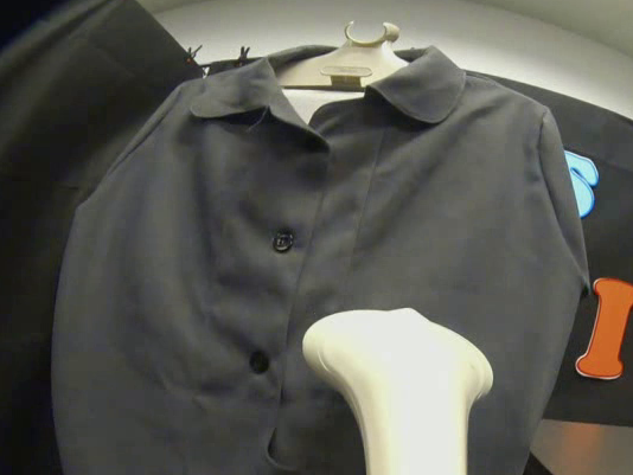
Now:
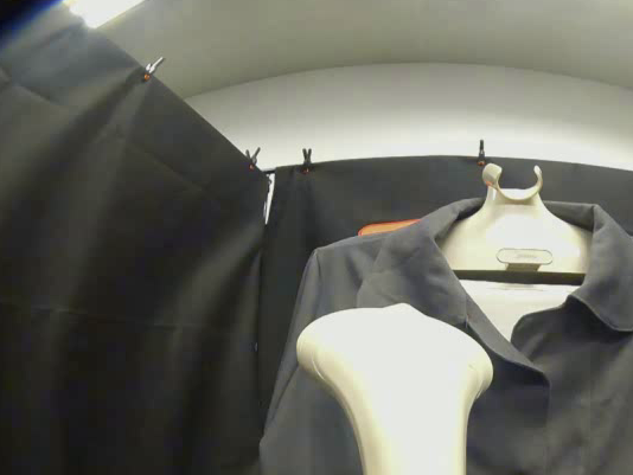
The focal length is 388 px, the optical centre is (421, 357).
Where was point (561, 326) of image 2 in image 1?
[359, 114]
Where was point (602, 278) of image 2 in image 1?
[403, 76]
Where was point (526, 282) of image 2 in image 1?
[346, 90]
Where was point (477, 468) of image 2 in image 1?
[243, 227]
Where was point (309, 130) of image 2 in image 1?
[256, 34]
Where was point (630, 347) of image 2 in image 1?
[426, 135]
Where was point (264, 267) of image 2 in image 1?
hidden
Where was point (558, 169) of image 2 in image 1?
[482, 79]
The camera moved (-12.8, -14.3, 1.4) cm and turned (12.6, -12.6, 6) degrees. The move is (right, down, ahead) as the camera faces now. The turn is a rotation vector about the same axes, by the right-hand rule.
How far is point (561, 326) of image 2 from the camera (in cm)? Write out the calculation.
In image 1: (359, 114)
Lens distortion: too large to triangulate
Depth ≈ 31.2 cm
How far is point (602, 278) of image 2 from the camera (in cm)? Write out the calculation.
In image 1: (403, 76)
Lens distortion: too large to triangulate
Depth ≈ 29.3 cm
